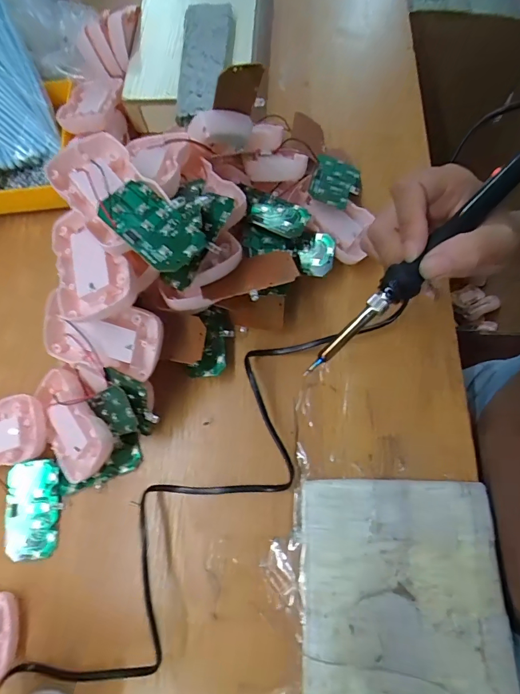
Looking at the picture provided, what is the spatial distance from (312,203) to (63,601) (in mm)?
378

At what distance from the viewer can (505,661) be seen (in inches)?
10.42

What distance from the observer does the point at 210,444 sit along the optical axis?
0.33 m

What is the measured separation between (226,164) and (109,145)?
0.11 metres

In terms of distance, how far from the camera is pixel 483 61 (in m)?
0.82

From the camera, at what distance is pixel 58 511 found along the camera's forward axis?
31.7 cm

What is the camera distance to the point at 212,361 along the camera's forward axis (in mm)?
336

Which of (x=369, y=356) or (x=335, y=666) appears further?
(x=369, y=356)

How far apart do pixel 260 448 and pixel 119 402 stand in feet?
0.39

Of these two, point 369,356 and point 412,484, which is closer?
point 412,484

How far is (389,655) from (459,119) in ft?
3.61

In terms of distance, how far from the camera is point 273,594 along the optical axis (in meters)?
0.29

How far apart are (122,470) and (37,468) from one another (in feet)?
0.23

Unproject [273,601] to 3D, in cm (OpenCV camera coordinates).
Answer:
(1.0, 18.7, 28.9)

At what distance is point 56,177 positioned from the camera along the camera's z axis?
265 millimetres

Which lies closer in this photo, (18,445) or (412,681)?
(412,681)

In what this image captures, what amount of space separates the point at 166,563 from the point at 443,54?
96.8 cm

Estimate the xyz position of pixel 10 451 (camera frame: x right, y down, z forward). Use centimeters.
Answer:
(-20.2, 8.4, 31.5)

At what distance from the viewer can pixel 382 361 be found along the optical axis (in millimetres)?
341

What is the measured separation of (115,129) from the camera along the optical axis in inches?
15.93

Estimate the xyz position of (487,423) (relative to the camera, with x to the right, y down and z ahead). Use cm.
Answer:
(21.5, 7.2, 37.0)
